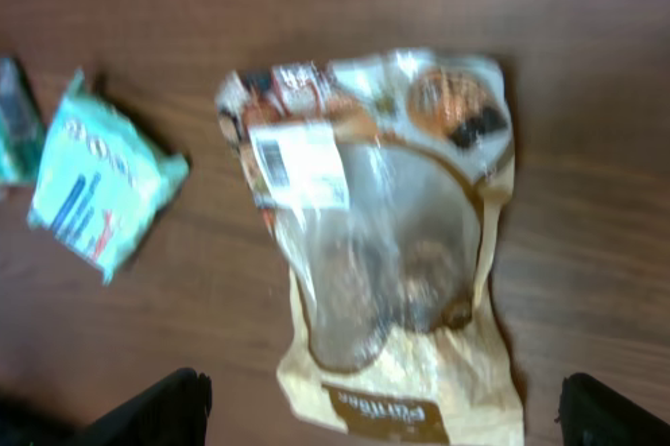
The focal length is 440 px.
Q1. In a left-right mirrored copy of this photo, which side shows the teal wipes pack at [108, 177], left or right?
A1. right

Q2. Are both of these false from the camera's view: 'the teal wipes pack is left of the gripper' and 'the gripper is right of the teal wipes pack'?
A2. no

